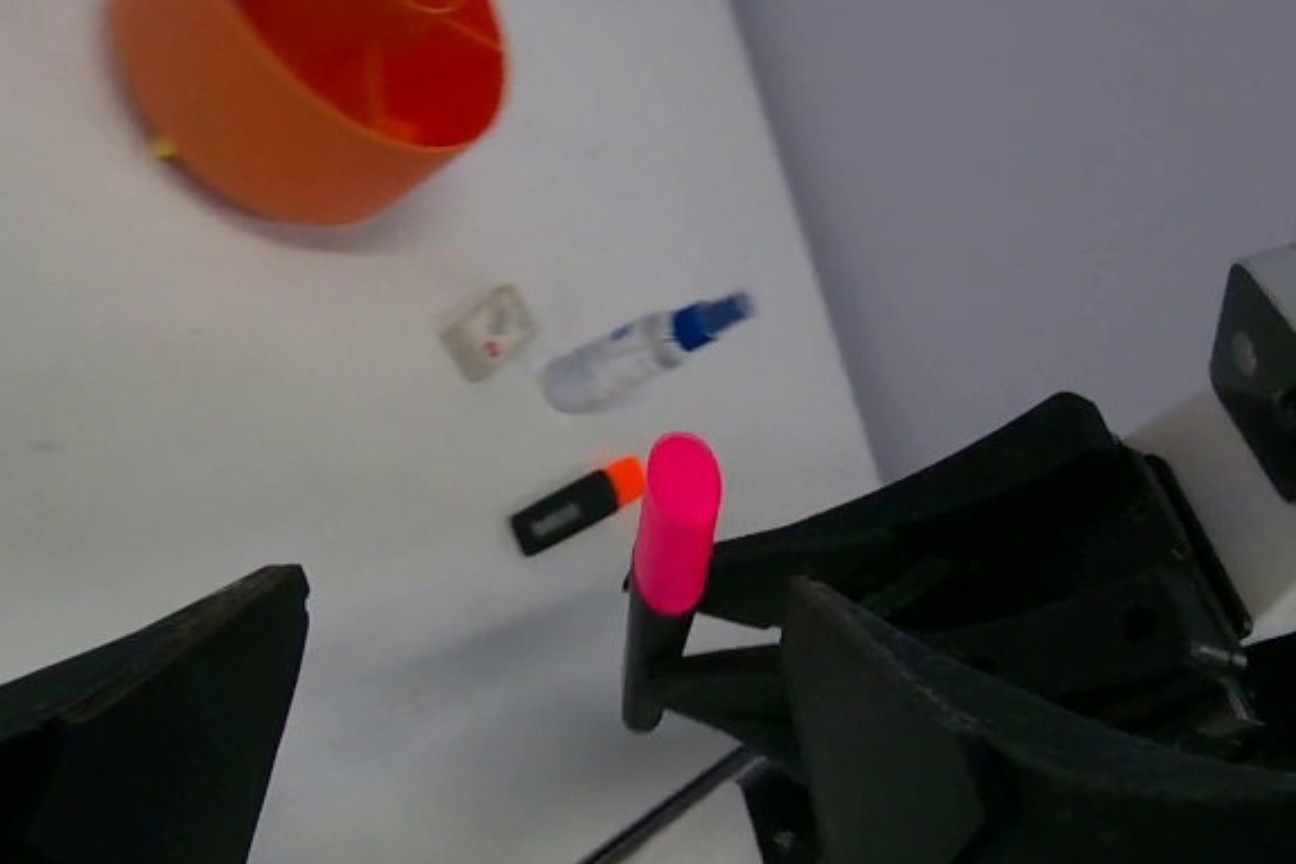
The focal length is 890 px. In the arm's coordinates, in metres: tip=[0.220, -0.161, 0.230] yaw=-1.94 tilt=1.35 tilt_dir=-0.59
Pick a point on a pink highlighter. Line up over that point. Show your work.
Pink highlighter: at (680, 495)
Spot straight below the gripper: (93, 709)
Offset right in the picture ≈ 0.042 m
Offset up in the picture ≈ 0.030 m
Picture right, in the arm's axes = (cos(yaw), sin(yaw)) = (cos(-1.94), sin(-1.94)) = (-0.361, -0.933)
Picture up, in the arm's axes = (-sin(yaw), cos(yaw)) = (0.933, -0.361)
Move = offset right * picture right + offset up * picture up = 0.042 * (-0.361, -0.933) + 0.030 * (0.933, -0.361) = (0.013, -0.050) m
New position = tip + move = (0.220, -0.161) + (0.013, -0.050) = (0.233, -0.211) m
Distance to move = sqrt(0.013^2 + (-0.050)^2) = 0.052 m
Already lined up (within 0.02 m)? 0.052 >= 0.02, so no
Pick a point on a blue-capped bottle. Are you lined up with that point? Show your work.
Blue-capped bottle: at (585, 382)
Spot straight below the gripper: (93, 709)
Offset right in the picture ≈ 0.207 m
Offset up in the picture ≈ 0.195 m
Picture right, in the arm's axes = (cos(yaw), sin(yaw)) = (cos(-1.94), sin(-1.94)) = (-0.361, -0.933)
Picture up, in the arm's axes = (-sin(yaw), cos(yaw)) = (0.933, -0.361)
Move = offset right * picture right + offset up * picture up = 0.207 * (-0.361, -0.933) + 0.195 * (0.933, -0.361) = (0.107, -0.264) m
New position = tip + move = (0.220, -0.161) + (0.107, -0.264) = (0.327, -0.425) m
Distance to move = sqrt(0.107^2 + (-0.264)^2) = 0.285 m
Lined up (within 0.02 m)? 0.285 >= 0.02, so no
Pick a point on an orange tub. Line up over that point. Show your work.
Orange tub: at (310, 100)
Spot straight below the gripper: (93, 709)
Offset right in the picture ≈ 0.002 m
Offset up in the picture ≈ 0.203 m
Picture right, in the arm's axes = (cos(yaw), sin(yaw)) = (cos(-1.94), sin(-1.94)) = (-0.361, -0.933)
Picture up, in the arm's axes = (-sin(yaw), cos(yaw)) = (0.933, -0.361)
Move = offset right * picture right + offset up * picture up = 0.002 * (-0.361, -0.933) + 0.203 * (0.933, -0.361) = (0.189, -0.075) m
New position = tip + move = (0.220, -0.161) + (0.189, -0.075) = (0.409, -0.236) m
Distance to move = sqrt(0.189^2 + (-0.075)^2) = 0.203 m
Already lined up (within 0.02 m)? 0.203 >= 0.02, so no
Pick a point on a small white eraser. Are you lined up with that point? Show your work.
Small white eraser: at (495, 325)
Spot straight below the gripper: (93, 709)
Offset right in the picture ≈ 0.152 m
Offset up in the picture ≈ 0.211 m
Picture right, in the arm's axes = (cos(yaw), sin(yaw)) = (cos(-1.94), sin(-1.94)) = (-0.361, -0.933)
Picture up, in the arm's axes = (-sin(yaw), cos(yaw)) = (0.933, -0.361)
Move = offset right * picture right + offset up * picture up = 0.152 * (-0.361, -0.933) + 0.211 * (0.933, -0.361) = (0.142, -0.218) m
New position = tip + move = (0.220, -0.161) + (0.142, -0.218) = (0.362, -0.379) m
Distance to move = sqrt(0.142^2 + (-0.218)^2) = 0.260 m
Lined up (within 0.02 m)? 0.260 >= 0.02, so no
